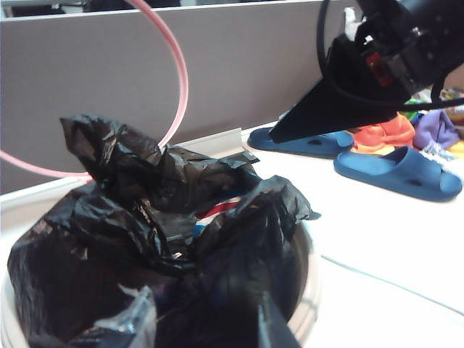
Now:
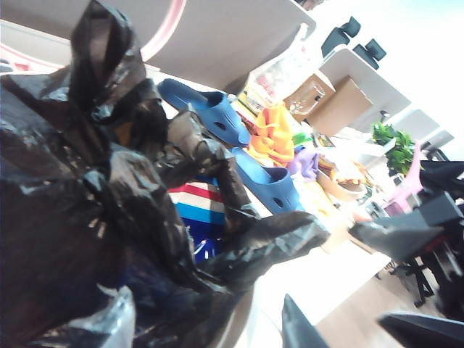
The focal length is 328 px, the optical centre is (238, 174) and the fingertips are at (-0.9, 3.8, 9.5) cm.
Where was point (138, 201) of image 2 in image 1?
[98, 225]
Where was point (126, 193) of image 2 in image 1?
[87, 222]
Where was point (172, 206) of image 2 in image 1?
[133, 220]
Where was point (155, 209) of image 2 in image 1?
[115, 226]
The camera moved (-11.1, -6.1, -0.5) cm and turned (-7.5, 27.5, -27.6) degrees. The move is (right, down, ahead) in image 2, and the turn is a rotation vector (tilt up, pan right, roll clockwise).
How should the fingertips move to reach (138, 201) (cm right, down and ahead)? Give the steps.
In image 1: (98, 225)
Lens distortion: small
Without the rotation = (98, 225) rotated by (7.5, -27.5, 27.6) degrees = (-156, 43)
Shift in x = -156 − 138 = -294 px
Pixels from centre = -156 − 238 = -394 px
Depth = (focal length × move right − pixels from centre × move ahead) / shift = (328 × (-11.1) − (-394) × (-0.5)) / (-294) = (-3640.8 − 197) / (-294) = -3837.8 / (-294) = 13.1 cm
Right of the camera = (x − centre x) × depth / focal length = (138 − 238) × 13.1 / 328 = -4.0 cm
Down from the camera = (y − centre y) × depth / focal length = (201 − 174) × 13.1 / 328 = 1.1 cm
From the fingertips = (right, down, depth) − fingertips = (-4.0, 1.1, 13.1) − (-0.9, 3.8, 9.5) = (-3.1, -2.7, 3.6) cm
Between the fingers? no
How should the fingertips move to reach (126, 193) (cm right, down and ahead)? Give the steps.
In image 1: (87, 222)
Lens distortion: small
Without the rotation = (87, 222) rotated by (7.5, -27.5, 27.6) degrees = (-176, 29)
Shift in x = -176 − 126 = -302 px
Pixels from centre = -176 − 238 = -414 px
Depth = (focal length × move right − pixels from centre × move ahead) / shift = (328 × (-11.1) − (-414) × (-0.5)) / (-302) = (-3640.8 − 207) / (-302) = -3847.8 / (-302) = 12.7 cm
Right of the camera = (x − centre x) × depth / focal length = (126 − 238) × 12.7 / 328 = -4.3 cm
Down from the camera = (y − centre y) × depth / focal length = (193 − 174) × 12.7 / 328 = 0.7 cm
From the fingertips = (right, down, depth) − fingertips = (-4.3, 0.7, 12.7) − (-0.9, 3.8, 9.5) = (-3.4, -3.1, 3.2) cm
Between the fingers? no
